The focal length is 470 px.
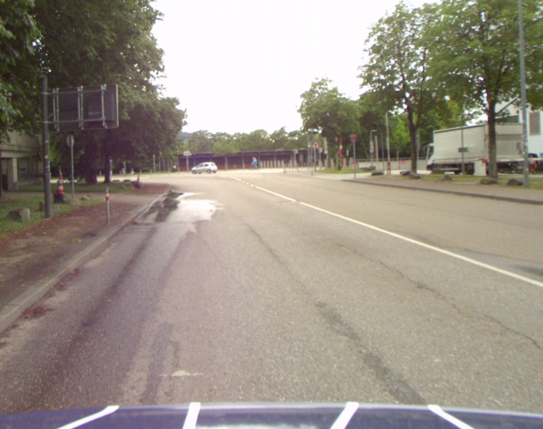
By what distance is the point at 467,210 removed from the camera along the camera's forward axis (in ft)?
51.0

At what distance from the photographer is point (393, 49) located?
29186 millimetres

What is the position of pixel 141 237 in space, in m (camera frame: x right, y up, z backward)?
(-3.32, -0.56, -11.32)

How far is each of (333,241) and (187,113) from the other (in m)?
24.7

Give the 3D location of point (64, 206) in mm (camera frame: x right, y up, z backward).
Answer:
(-8023, 285, -16835)

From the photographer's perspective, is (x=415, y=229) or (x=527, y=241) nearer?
(x=527, y=241)

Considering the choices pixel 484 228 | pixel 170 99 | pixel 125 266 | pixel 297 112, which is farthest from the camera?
pixel 297 112

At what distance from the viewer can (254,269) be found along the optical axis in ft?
26.0

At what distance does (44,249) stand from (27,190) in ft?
69.5

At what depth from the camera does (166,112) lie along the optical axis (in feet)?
97.5

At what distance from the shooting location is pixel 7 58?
891 centimetres

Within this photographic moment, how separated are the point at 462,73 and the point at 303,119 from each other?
28.5 m

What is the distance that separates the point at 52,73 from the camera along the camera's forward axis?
634 inches

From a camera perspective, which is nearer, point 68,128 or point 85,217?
point 68,128

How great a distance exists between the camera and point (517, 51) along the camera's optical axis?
73.1ft

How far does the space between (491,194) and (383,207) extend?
4.71 m

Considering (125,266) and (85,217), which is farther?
(85,217)

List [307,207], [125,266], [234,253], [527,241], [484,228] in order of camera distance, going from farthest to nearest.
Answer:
[307,207] > [484,228] > [527,241] > [234,253] > [125,266]

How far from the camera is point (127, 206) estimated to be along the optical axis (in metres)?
19.3

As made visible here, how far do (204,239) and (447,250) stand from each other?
4.97m

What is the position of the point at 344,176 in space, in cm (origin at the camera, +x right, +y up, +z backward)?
(535, 313, -3833)

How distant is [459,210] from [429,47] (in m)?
17.6

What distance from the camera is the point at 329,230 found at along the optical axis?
1218 cm
